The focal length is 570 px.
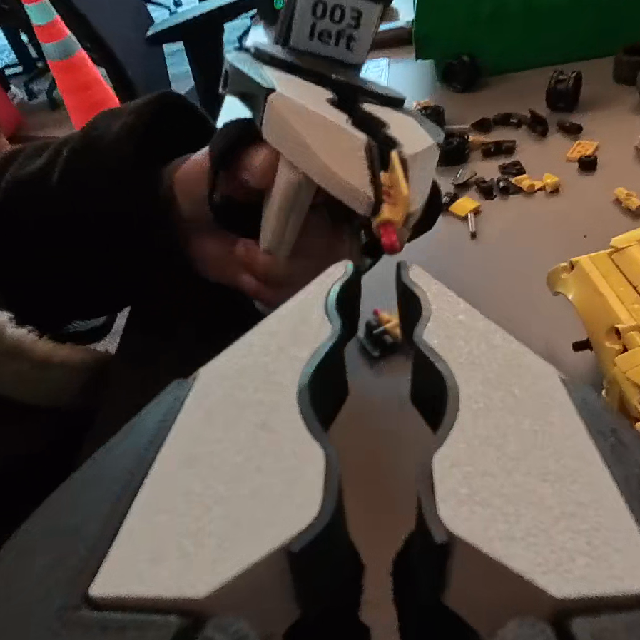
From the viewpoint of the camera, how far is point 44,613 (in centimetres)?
6.6

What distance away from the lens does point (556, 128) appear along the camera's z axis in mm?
441

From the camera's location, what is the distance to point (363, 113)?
0.723ft

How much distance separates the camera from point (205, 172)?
0.906 ft

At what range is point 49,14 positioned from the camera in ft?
6.945

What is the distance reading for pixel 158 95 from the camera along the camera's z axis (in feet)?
1.012

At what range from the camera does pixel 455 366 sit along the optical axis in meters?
0.096
